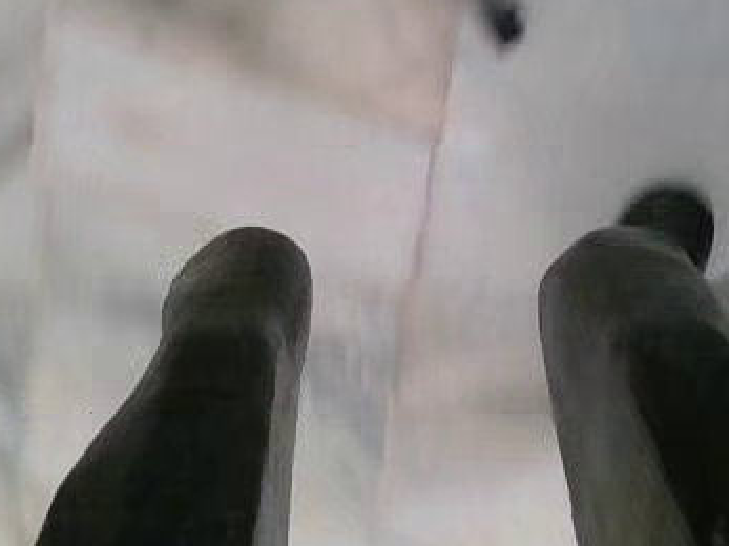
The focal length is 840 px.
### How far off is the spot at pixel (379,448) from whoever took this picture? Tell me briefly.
From the lens, the spot at pixel (379,448) is about 608mm away.

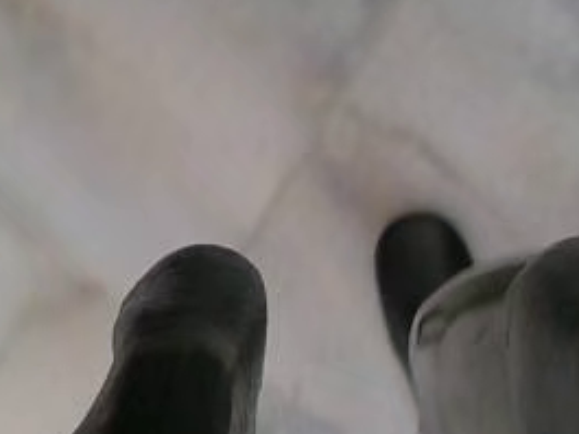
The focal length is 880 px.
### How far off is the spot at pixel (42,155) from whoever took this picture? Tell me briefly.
From the lens, the spot at pixel (42,155) is about 615mm away.

